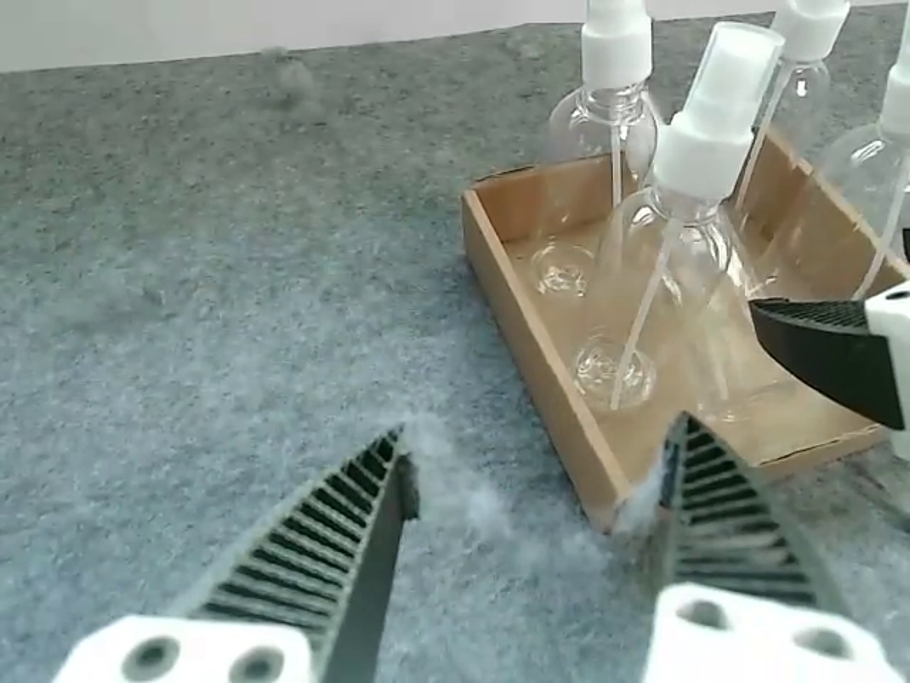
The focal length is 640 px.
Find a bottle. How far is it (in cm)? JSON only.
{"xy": [664, 245], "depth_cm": 20.3}
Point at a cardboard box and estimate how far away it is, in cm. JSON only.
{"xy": [798, 430], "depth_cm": 26.0}
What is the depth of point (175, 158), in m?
0.352
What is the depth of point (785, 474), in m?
0.242
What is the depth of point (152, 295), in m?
0.298
